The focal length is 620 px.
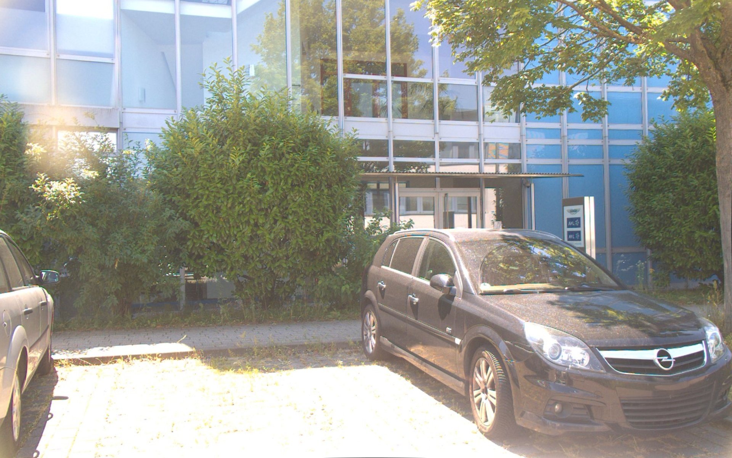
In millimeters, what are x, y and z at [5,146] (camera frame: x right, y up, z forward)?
(-5009, 1021, 8416)

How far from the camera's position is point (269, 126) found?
1018 cm

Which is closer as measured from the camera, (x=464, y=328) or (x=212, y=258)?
(x=464, y=328)

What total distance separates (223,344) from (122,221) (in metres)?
2.79

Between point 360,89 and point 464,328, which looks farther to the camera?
point 360,89

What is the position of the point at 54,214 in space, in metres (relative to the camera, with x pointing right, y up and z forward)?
(-4.18, 0.14, 8.10)

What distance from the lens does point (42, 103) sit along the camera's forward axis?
12318 mm

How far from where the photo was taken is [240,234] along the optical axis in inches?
366

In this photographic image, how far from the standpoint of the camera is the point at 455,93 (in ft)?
65.2

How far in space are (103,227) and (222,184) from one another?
175 cm

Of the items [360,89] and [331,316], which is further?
[360,89]

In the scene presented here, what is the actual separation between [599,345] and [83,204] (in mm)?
6847

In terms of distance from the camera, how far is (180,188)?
9460 mm

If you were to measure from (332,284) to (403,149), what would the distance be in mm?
7035

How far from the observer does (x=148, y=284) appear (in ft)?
31.8

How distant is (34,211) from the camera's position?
26.9 feet

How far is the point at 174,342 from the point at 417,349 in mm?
3394

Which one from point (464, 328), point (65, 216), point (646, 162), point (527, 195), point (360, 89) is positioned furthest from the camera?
point (360, 89)

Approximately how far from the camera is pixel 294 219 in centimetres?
965

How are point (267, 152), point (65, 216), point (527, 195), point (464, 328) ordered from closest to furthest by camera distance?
point (464, 328), point (65, 216), point (267, 152), point (527, 195)

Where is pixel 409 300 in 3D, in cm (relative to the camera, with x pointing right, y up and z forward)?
(36, -70, 600)

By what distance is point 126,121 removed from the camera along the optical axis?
42.0ft

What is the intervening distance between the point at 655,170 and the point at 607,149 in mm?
2709
